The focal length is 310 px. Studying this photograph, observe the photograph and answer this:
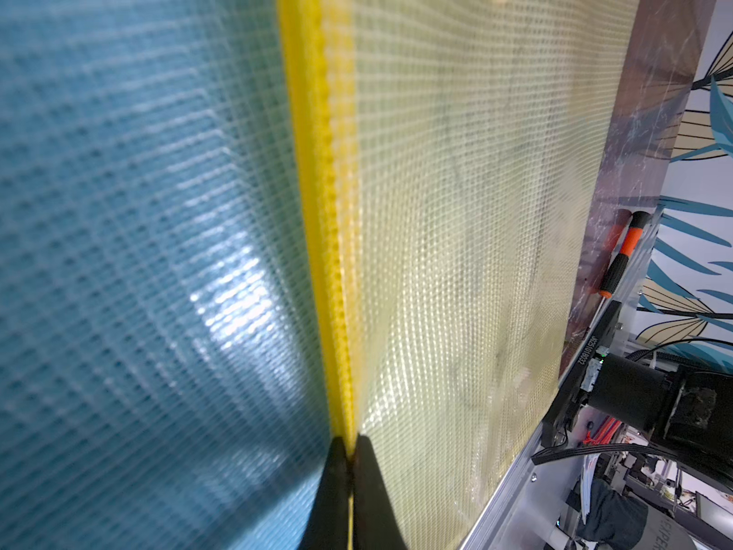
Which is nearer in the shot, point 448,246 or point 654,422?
point 448,246

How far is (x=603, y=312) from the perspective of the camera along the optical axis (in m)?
0.390

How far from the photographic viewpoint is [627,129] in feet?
0.767

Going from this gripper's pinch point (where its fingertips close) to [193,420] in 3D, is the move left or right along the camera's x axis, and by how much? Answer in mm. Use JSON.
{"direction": "left", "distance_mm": 32}

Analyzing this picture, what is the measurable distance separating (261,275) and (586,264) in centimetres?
28.8

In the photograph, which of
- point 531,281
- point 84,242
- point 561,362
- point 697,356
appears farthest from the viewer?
point 697,356

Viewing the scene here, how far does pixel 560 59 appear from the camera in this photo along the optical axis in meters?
0.121

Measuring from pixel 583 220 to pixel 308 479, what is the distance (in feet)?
0.715

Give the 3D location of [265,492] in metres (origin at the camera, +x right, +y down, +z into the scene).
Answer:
(-0.028, 0.056, 0.083)

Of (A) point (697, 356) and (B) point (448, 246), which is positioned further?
(A) point (697, 356)

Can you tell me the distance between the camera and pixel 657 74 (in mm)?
252

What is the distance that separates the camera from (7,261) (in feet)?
0.127

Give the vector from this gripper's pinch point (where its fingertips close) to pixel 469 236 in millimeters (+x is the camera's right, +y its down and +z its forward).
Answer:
(41, -63, 14)

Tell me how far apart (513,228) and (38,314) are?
144 millimetres

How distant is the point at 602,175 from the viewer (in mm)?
218

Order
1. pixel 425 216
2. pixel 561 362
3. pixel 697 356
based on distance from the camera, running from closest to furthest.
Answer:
pixel 425 216
pixel 561 362
pixel 697 356

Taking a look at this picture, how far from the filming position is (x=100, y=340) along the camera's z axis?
0.048 meters

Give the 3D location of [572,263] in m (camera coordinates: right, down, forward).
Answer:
(0.144, -0.007, 0.225)

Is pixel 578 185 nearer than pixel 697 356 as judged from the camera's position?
Yes

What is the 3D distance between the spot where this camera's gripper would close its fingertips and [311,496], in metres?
0.020

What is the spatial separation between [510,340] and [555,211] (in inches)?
2.63

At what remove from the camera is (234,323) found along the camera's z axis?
0.064m

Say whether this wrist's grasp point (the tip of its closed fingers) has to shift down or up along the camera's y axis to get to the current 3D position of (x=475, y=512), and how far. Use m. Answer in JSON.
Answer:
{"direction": "down", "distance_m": 0.115}

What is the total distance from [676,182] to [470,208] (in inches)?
23.08

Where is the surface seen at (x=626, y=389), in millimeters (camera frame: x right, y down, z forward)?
(269, 112, 336)

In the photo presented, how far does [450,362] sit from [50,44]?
5.17 inches

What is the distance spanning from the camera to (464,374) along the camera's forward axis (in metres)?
0.140
